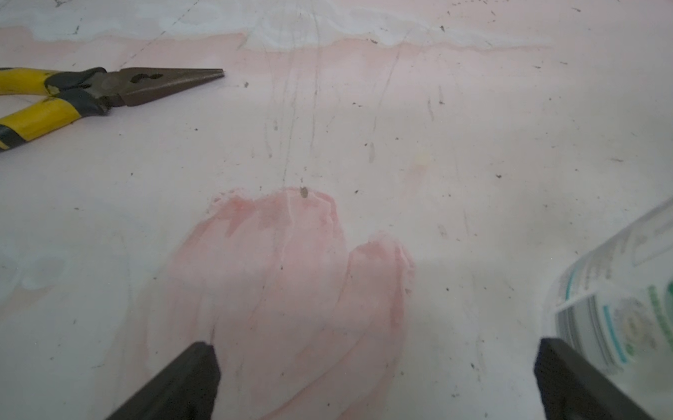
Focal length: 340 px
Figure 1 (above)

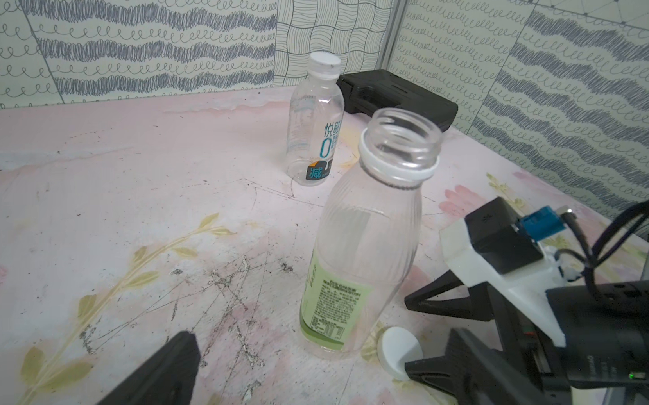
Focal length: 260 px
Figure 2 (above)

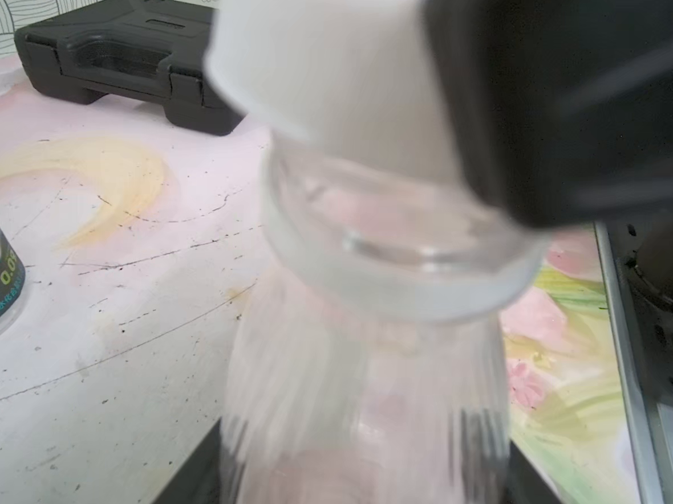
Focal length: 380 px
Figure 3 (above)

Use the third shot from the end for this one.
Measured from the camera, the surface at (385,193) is eighteen centimetres away.
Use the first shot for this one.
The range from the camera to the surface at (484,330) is fifteen centimetres.
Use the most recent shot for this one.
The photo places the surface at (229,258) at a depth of thirty centimetres.
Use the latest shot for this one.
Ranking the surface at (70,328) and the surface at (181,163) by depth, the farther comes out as the surface at (181,163).
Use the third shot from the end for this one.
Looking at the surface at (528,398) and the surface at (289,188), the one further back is the surface at (289,188).
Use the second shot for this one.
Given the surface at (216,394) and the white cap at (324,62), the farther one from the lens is the white cap at (324,62).
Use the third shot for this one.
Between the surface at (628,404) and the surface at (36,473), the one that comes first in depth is the surface at (36,473).
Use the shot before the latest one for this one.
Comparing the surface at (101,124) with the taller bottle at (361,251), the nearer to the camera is the taller bottle at (361,251).
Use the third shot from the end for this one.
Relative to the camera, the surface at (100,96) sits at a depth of twenty centimetres.
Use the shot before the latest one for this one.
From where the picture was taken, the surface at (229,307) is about twenty-five centimetres away.
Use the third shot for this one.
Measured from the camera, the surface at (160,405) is twenty-two centimetres away.
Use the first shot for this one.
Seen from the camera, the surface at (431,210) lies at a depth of seventeen centimetres.
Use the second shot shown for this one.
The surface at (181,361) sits nine centimetres from the camera.
